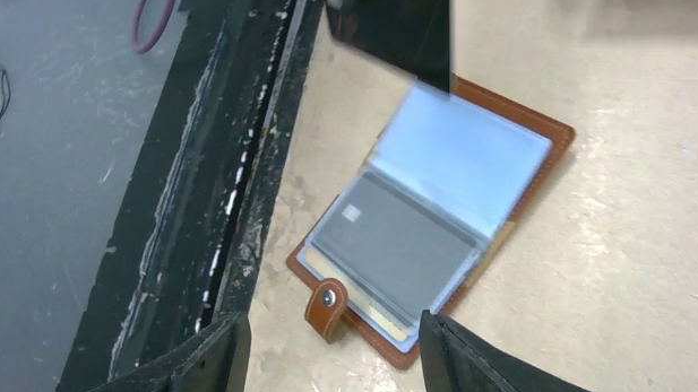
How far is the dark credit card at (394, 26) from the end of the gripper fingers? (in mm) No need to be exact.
The dark credit card at (394, 26) is 131 millimetres away.
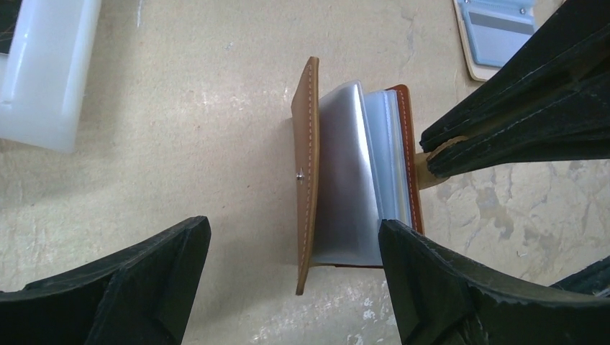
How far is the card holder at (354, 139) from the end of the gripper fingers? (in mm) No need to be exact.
The card holder at (354, 139) is 54 millimetres away.
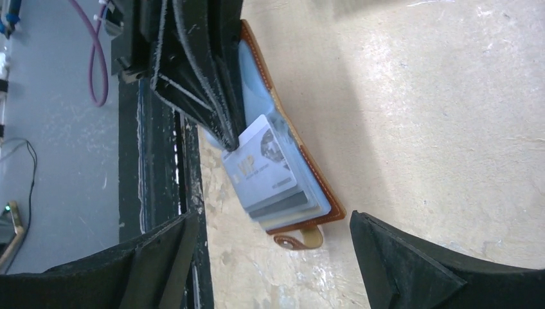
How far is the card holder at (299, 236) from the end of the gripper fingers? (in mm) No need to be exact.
The card holder at (299, 236) is 68 millimetres away.
